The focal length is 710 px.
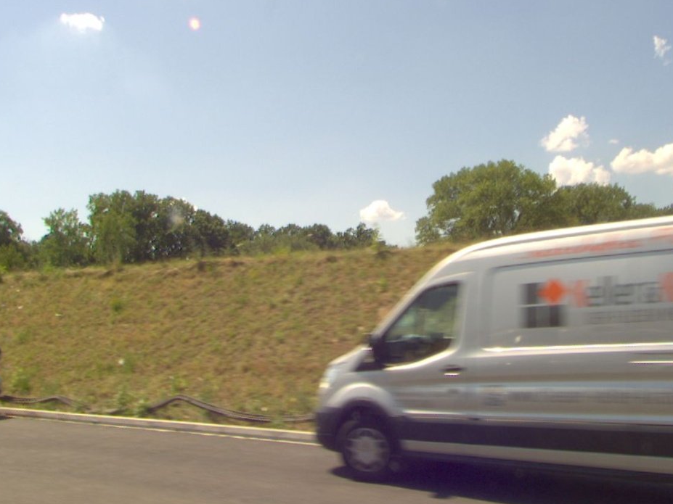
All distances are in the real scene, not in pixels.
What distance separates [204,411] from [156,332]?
4.67 metres

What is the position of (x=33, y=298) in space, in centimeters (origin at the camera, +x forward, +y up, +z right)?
(2174, -137, -926)

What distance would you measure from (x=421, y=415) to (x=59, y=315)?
15.5 m

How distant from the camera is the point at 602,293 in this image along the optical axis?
6012 mm

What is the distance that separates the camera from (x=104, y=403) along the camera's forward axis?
14.1m

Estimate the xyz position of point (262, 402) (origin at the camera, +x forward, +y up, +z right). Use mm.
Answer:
(12643, -2610, -1326)

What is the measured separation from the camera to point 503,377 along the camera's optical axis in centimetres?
646

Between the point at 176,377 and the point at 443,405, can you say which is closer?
the point at 443,405

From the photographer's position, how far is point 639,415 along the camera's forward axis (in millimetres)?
5707

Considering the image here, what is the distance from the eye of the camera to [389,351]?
749cm

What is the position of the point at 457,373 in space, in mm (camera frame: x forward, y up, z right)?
(6730, -1111, 1153)

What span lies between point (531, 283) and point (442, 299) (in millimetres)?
1323

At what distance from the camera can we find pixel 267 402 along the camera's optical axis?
1268 cm

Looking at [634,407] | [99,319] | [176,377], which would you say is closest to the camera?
[634,407]

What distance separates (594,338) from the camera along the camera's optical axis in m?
6.01

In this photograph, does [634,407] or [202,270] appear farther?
[202,270]

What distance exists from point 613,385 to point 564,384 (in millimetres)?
410

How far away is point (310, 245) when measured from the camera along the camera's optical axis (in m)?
18.3

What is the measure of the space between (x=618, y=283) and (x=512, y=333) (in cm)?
103

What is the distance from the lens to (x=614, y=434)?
576 cm

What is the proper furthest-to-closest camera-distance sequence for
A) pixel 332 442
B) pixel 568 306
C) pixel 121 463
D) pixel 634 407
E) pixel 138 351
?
pixel 138 351 > pixel 121 463 > pixel 332 442 > pixel 568 306 > pixel 634 407

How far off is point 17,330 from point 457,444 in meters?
16.7

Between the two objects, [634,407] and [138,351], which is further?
[138,351]
